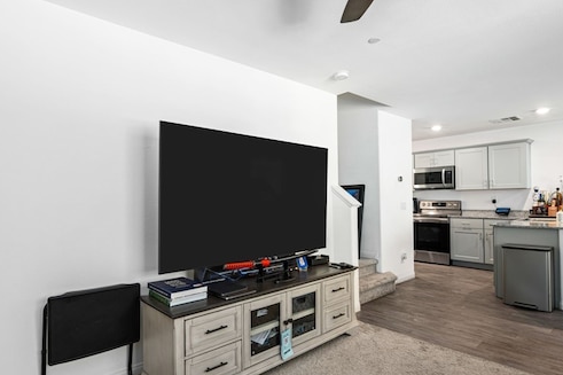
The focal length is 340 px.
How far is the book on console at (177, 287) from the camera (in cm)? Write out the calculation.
Edge pixels: (150, 290), (202, 283)
Actual span ≈ 32.9 cm
Span in the image = √((202 − 150)² + (290 − 283)²) = 52 px
Depth = focal length × actual span ÷ span in the image = 340 × 32.9 ÷ 52 = 215.1 cm
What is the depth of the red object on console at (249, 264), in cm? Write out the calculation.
Edge pixels: (223, 267), (270, 261)
Actual span ≈ 37.4 cm
Span in the image = √((270 − 223)² + (267 − 261)²) = 47 px
Depth = focal length × actual span ÷ span in the image = 340 × 37.4 ÷ 47 = 270.6 cm
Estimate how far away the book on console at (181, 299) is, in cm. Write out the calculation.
Edge pixels: (148, 294), (207, 295)
Actual span ≈ 36.2 cm
Span in the image = √((207 − 148)² + (295 − 294)²) = 59 px
Depth = focal length × actual span ÷ span in the image = 340 × 36.2 ÷ 59 = 208.6 cm
